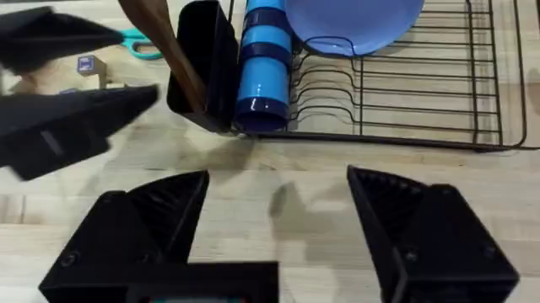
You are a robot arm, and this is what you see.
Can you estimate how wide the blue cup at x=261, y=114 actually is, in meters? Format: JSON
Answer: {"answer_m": 0.065}
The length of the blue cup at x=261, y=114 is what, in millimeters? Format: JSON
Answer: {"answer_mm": 100}
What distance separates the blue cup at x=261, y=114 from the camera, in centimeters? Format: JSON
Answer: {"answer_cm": 42.7}
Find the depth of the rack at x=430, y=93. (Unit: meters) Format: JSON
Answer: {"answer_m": 0.464}
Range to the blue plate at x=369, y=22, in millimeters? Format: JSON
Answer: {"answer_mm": 436}
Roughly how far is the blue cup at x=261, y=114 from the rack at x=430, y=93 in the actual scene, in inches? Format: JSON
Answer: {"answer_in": 10.2}
